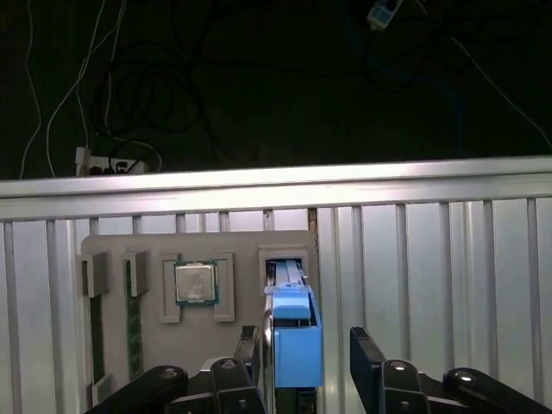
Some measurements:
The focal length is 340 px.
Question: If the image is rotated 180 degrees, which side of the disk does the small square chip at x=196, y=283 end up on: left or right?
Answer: Right

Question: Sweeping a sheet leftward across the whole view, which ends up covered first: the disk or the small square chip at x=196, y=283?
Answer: The disk

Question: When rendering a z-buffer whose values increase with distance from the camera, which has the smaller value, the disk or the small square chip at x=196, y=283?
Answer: The disk

